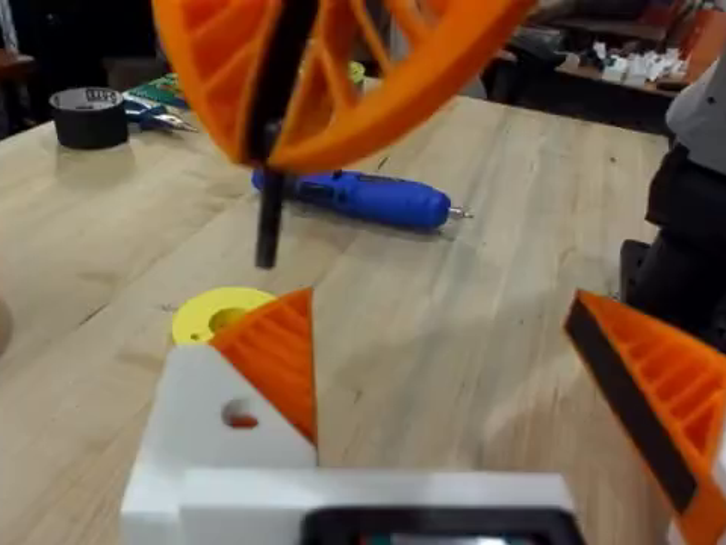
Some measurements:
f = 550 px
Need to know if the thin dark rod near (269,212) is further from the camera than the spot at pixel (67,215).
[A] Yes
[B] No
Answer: [B]
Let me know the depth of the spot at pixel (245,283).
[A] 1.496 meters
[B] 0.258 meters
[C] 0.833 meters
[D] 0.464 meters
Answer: [D]
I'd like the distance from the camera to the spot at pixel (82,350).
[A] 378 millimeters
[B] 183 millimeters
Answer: [A]
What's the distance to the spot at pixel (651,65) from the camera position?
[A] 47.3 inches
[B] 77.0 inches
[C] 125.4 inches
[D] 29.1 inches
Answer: [B]
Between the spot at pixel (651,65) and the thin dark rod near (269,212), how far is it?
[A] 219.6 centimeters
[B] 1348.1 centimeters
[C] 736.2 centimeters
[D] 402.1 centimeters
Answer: [A]
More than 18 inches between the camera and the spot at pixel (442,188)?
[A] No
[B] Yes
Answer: [B]
